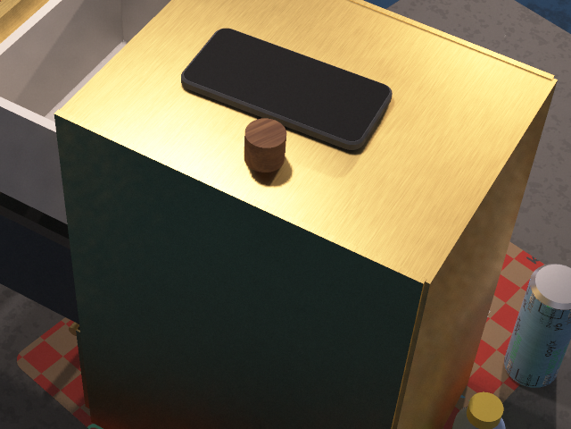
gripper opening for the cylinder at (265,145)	2.6 cm
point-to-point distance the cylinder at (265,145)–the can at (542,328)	43.0 cm
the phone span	14.0 cm
